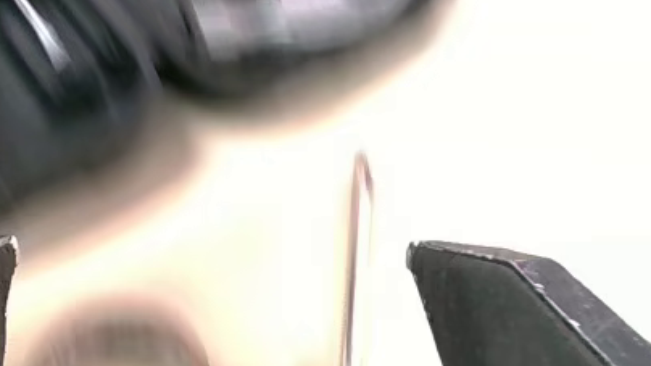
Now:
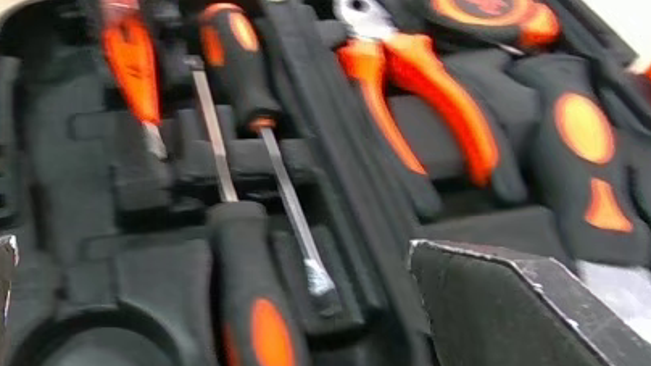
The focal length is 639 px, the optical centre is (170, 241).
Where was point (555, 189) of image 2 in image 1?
out of view
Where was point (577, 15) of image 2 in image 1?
out of view
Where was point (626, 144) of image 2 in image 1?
out of view
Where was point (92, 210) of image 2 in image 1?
out of view
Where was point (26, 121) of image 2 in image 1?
out of view
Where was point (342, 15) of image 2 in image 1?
out of view
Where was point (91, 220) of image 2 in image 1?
out of view
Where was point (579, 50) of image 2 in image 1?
out of view
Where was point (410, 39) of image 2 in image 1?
out of view
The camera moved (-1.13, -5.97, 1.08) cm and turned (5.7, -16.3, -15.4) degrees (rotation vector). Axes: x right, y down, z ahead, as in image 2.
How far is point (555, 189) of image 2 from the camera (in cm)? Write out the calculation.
Same point in image 1: out of view, so can't triangulate
Depth by eye ≈ 23.9 cm
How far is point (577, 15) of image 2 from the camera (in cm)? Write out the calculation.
Same point in image 1: out of view, so can't triangulate
Depth by eye ≈ 29.8 cm
